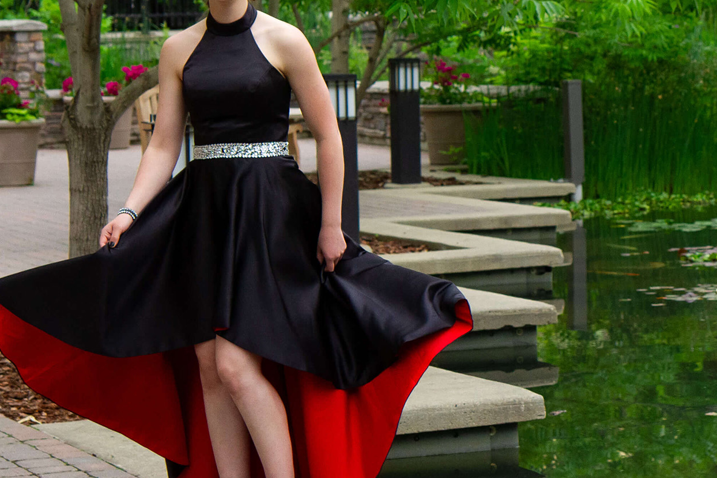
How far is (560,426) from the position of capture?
715 centimetres

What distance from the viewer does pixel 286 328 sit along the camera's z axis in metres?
4.36

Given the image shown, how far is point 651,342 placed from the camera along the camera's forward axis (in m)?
8.96

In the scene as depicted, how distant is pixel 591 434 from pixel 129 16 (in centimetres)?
1954

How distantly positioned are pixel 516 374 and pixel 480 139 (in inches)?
344

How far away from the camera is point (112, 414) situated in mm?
4672

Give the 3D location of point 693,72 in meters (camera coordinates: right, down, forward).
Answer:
(3.59, -1.79, 16.24)

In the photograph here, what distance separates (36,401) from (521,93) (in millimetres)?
10253

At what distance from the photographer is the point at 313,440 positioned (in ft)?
14.8

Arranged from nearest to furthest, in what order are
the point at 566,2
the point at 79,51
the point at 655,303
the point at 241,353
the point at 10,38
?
1. the point at 241,353
2. the point at 79,51
3. the point at 655,303
4. the point at 566,2
5. the point at 10,38

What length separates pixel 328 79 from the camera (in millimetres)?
11176

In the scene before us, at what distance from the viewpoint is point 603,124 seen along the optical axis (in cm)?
1612

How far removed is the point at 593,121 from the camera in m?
16.2

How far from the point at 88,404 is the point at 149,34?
2058 centimetres

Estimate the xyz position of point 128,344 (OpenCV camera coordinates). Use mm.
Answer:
(-643, 296, 4360)

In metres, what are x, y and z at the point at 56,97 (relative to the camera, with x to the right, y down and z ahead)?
(-4.19, -1.97, 21.63)

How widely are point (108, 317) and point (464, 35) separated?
11704 millimetres

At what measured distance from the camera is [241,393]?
4383 millimetres

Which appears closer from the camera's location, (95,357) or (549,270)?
(95,357)

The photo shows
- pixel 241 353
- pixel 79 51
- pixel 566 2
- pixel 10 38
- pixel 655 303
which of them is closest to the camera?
pixel 241 353

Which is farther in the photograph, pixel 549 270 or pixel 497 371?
pixel 549 270

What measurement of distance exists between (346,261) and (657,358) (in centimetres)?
440

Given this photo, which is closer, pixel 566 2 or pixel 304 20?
pixel 566 2
